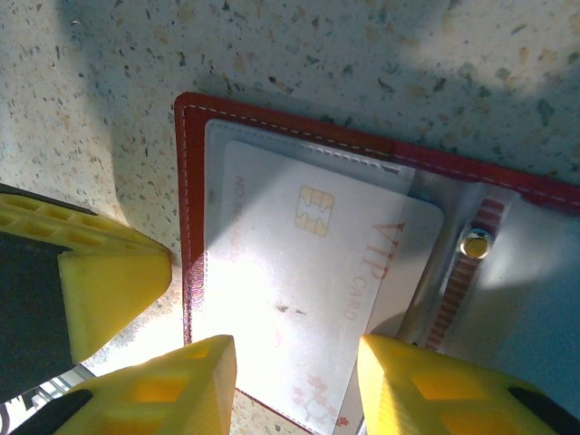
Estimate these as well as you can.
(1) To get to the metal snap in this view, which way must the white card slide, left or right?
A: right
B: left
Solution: A
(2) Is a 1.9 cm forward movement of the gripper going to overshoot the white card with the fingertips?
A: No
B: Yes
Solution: B
